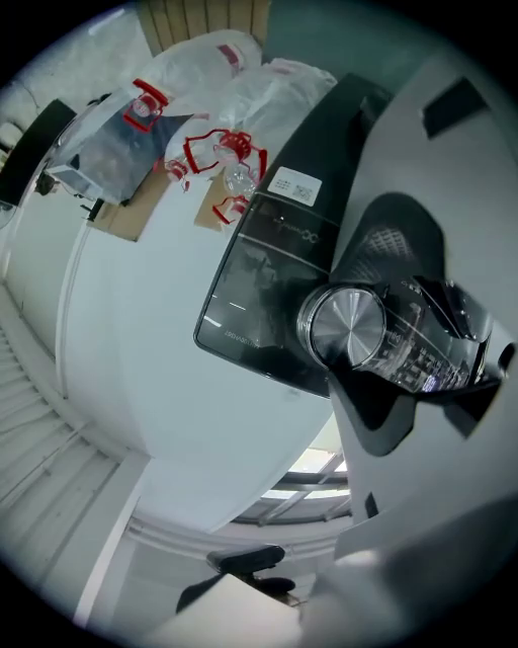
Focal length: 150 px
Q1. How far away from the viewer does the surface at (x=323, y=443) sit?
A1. It's roughly 150.3 cm from the lens.

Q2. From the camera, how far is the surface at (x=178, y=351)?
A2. The camera is 90.9 cm from the surface at (x=178, y=351).

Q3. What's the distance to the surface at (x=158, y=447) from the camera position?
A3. That's 99.2 cm.

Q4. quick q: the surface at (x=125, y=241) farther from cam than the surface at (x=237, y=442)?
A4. nope

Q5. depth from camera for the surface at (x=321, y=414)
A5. It's 102.5 cm away.

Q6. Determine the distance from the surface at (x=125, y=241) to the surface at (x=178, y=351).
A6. Approximately 86.9 cm.

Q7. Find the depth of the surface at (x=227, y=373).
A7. It's about 94.3 cm away.

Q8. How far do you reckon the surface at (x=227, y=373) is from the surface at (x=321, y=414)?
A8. Around 78.4 cm.

